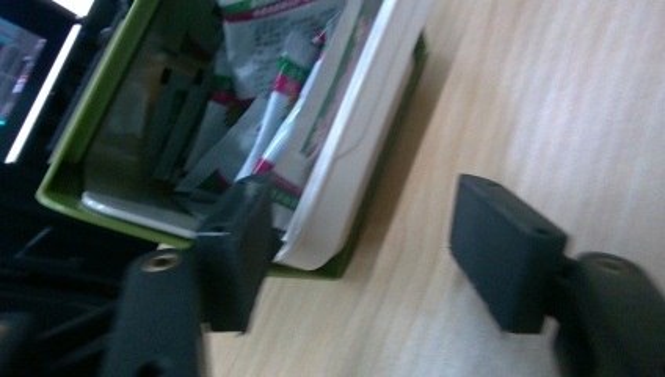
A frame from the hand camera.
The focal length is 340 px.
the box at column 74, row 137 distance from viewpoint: 10.7 cm
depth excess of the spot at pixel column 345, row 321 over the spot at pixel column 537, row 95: 2.9 cm
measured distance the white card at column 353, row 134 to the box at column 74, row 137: 9.1 cm
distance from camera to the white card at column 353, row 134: 12.5 cm
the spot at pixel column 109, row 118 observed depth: 11.7 cm
